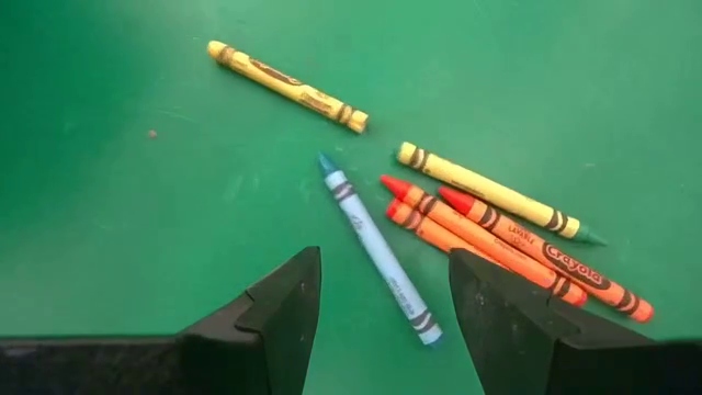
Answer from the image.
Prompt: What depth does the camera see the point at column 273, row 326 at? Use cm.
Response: 6.2 cm

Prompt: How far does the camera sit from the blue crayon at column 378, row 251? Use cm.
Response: 14.2 cm

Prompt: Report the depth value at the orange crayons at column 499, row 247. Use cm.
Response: 13.9 cm

